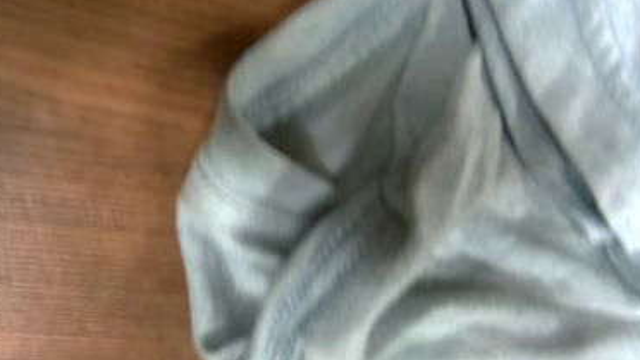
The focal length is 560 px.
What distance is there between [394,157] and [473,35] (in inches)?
1.35

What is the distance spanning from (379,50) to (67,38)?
0.072m

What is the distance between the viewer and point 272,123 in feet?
0.435

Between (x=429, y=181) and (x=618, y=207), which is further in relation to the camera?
(x=618, y=207)

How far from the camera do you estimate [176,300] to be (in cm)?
14.4

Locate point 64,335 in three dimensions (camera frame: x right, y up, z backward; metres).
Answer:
(-0.067, -0.041, -0.136)

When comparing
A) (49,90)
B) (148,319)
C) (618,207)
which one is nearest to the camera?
(49,90)

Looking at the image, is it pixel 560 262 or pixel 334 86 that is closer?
pixel 334 86

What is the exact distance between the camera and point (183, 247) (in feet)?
0.455

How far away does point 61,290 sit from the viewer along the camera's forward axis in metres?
0.133

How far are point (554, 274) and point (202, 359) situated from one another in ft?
0.341

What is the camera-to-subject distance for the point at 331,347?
14.5 cm

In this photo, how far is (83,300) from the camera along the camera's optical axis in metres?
0.135

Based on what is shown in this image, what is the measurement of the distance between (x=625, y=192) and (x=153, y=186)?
5.02 inches

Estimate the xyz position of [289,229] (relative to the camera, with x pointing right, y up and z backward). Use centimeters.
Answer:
(-0.8, -1.3, -14.0)

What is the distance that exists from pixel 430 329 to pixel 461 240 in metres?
0.027

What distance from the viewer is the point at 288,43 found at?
13.1cm

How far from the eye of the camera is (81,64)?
0.393ft

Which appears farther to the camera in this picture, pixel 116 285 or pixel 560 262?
pixel 560 262

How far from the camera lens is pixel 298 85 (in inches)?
5.25

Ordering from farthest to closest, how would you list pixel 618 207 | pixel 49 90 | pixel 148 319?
1. pixel 618 207
2. pixel 148 319
3. pixel 49 90

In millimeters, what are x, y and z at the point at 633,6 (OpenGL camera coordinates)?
(76, 43, -152)

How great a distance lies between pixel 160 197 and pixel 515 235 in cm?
9.7
